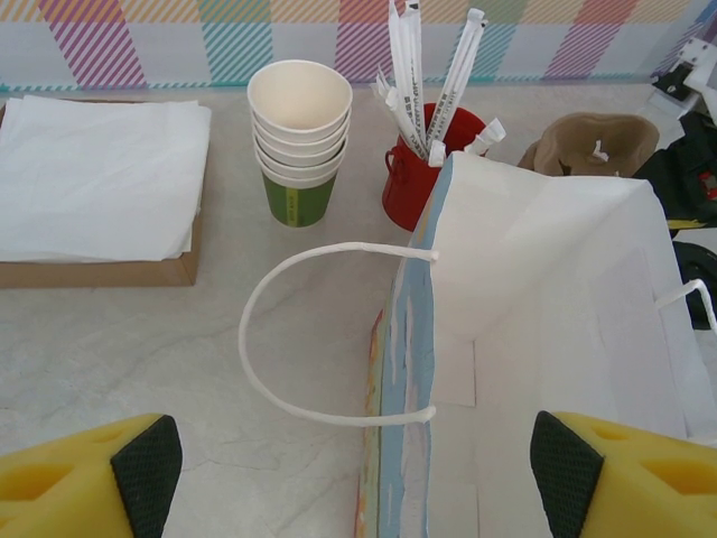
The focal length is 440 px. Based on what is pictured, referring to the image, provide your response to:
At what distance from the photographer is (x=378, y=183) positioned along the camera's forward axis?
55.9cm

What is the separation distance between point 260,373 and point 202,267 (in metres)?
0.14

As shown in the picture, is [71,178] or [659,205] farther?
[71,178]

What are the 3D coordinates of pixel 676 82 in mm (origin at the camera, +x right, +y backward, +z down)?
(259, -348, -150)

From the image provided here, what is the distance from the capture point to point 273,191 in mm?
443

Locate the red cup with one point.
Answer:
(420, 168)

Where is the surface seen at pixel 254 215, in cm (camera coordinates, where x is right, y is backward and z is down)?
(-11.3, -51.4, -6.4)

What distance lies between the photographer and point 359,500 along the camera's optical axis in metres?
0.38

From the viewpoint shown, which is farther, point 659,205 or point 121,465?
point 659,205

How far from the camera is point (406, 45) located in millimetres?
420

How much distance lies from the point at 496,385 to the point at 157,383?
0.32 metres

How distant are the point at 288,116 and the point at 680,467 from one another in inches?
15.96

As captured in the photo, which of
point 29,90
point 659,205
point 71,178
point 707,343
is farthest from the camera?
point 29,90

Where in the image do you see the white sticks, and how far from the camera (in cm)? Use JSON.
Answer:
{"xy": [416, 79], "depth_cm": 44.3}

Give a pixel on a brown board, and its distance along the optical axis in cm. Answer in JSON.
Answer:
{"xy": [112, 269], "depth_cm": 41.7}

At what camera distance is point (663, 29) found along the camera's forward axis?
0.68 meters

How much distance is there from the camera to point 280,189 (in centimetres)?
43.2

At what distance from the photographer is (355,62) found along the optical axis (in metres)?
0.64

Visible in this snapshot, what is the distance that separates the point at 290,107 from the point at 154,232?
0.18 metres

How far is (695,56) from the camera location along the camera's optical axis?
33.8cm
